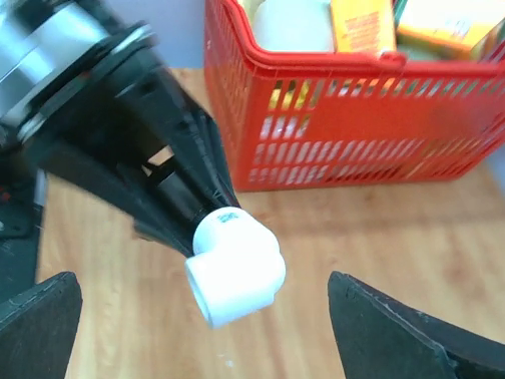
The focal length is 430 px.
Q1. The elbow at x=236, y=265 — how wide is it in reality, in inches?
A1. 1.8

